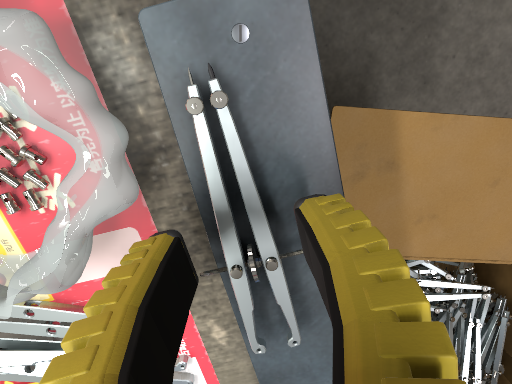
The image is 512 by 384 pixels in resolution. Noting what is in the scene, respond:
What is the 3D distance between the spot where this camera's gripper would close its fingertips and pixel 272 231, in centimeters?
3.4

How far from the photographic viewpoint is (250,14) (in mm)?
132

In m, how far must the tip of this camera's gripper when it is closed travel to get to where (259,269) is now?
0.04

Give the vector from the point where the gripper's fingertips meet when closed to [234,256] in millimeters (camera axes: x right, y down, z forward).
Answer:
(-5, 8, 22)

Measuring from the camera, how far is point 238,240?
15.8 cm

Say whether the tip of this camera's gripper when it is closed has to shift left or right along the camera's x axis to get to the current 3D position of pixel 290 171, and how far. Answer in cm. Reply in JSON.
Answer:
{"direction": "right", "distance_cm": 2.1}

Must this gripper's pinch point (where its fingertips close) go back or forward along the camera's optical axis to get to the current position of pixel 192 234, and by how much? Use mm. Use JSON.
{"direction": "forward", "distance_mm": 33}

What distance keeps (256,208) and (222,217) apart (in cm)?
1.6

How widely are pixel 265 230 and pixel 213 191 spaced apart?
3.1 cm

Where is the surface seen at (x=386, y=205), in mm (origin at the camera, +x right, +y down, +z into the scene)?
(126, 13, 318)

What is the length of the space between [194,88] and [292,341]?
0.449ft

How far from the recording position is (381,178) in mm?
306

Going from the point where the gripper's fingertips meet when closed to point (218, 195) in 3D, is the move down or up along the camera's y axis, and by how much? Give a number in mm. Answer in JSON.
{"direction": "up", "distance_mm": 22}

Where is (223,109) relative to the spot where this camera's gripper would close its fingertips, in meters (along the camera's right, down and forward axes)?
(-0.009, -0.058, 0.000)

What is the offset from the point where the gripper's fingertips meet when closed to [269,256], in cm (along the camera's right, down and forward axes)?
(1.2, 0.8, 2.2)

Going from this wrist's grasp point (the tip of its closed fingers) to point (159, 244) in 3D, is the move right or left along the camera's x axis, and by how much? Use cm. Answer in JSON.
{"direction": "left", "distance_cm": 3.2}

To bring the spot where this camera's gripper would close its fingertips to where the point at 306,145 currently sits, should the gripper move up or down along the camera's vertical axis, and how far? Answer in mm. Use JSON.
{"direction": "up", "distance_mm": 45}

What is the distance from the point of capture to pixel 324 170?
158 millimetres

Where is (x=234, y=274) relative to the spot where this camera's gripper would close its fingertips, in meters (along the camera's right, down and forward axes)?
(-0.005, 0.016, 0.020)

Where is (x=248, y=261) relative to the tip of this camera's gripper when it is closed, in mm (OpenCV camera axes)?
(1, 11, 25)
